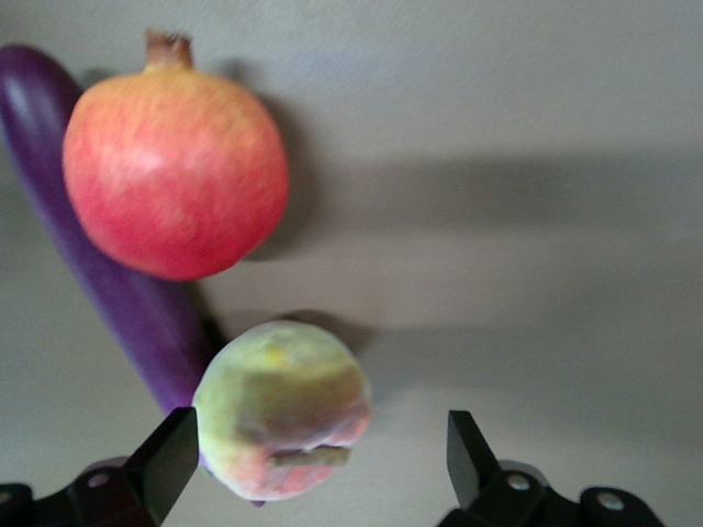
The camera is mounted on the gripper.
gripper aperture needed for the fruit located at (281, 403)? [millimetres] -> 75 millimetres
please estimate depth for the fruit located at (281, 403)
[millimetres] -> 166 millimetres
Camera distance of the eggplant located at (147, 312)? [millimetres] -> 195 millimetres
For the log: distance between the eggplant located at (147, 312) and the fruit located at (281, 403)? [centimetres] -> 8.0 centimetres
